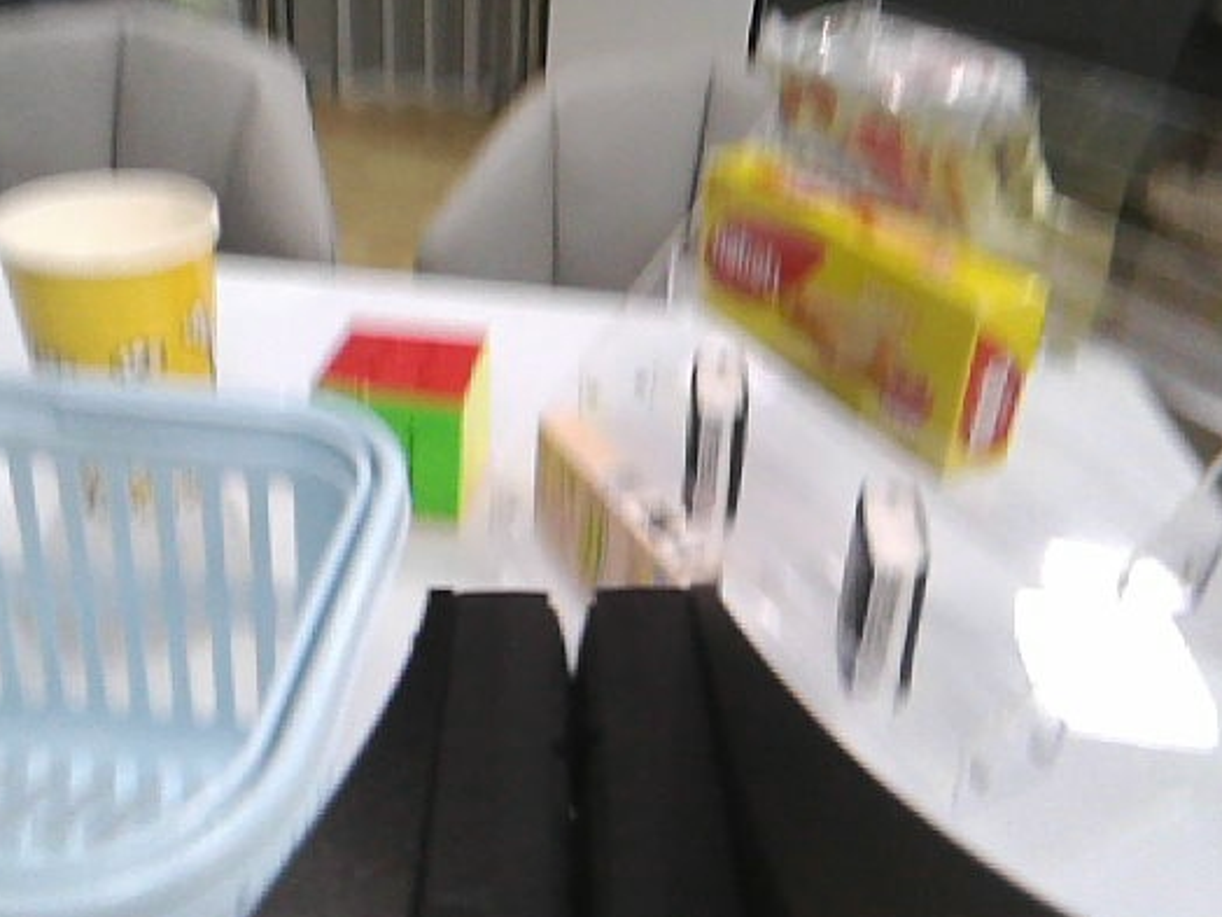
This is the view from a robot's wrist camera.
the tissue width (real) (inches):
1.3
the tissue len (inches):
3.3
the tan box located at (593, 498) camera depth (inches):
23.0
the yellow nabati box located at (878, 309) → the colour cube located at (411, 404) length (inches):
10.3
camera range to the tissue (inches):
17.5
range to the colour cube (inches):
25.0
